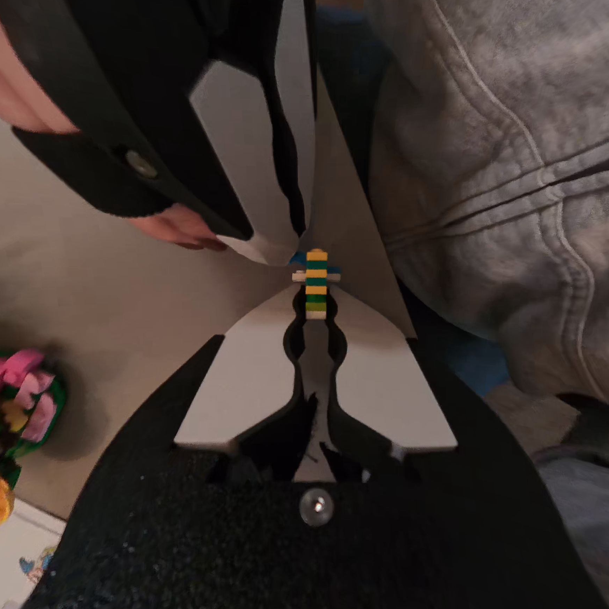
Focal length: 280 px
depth at the spot at pixel (50, 419) (millimeters):
142
depth at the spot at pixel (486, 38) (millimeters):
111
depth at the spot at pixel (213, 291) (millimeters):
158
depth at the spot at pixel (265, 67) (millimeters):
77
depth at the spot at pixel (499, 1) (millimeters):
104
depth at the spot at pixel (435, 370) (millimeters):
81
